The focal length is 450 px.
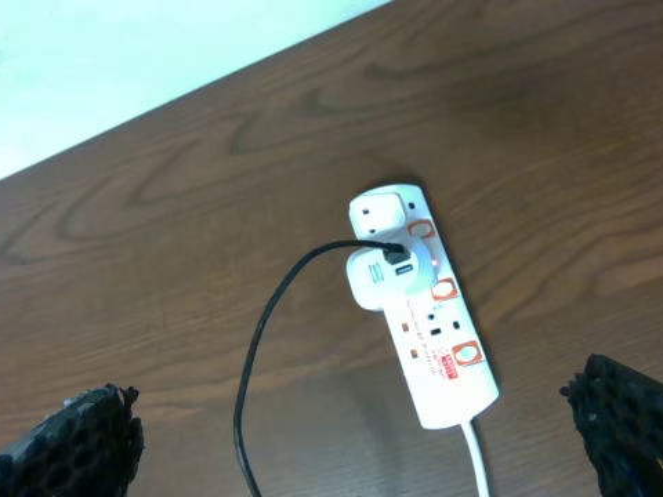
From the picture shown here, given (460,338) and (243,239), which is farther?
(243,239)

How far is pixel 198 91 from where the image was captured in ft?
1.708

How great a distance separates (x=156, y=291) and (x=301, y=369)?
0.598 ft

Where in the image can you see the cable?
(260, 332)

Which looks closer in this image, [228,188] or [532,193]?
[532,193]

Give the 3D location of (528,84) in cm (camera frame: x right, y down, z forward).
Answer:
(18.2, -15.2, 41.0)

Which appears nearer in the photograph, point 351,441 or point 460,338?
point 460,338

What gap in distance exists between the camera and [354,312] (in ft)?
1.345

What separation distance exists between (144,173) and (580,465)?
509mm

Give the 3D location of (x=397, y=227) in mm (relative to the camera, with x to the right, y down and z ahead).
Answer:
(56, -19, 385)

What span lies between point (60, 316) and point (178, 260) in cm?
16.2

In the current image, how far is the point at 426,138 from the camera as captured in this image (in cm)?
42.7

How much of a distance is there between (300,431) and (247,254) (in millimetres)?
176

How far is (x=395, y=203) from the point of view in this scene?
1.272ft

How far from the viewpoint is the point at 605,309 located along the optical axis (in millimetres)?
352

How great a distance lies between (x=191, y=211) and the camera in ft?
1.596

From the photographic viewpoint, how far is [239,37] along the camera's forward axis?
0.472m

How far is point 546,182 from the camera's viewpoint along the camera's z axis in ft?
1.267

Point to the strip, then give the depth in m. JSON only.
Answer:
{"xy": [430, 325], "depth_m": 0.364}
